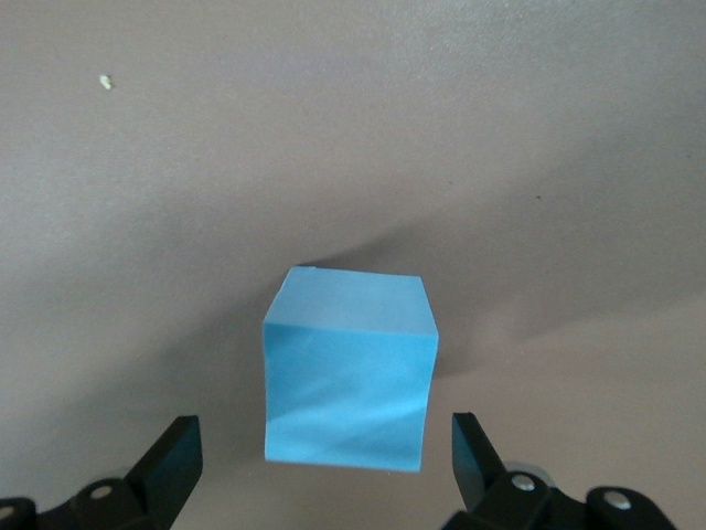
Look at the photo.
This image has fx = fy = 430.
How much left-right adjustment before the fingers are lined up with the sky-blue block? Give it in cm. Answer in JSON. Use signs: + is right. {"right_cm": 0.9}
Where along the depth axis is the sky-blue block, counting from the camera? Give it in cm. Answer in JSON. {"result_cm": 13.9}
In this camera frame, is the sky-blue block above or below where the gripper is pointing, i.e. should it move up or down? Answer in JSON. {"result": "up"}
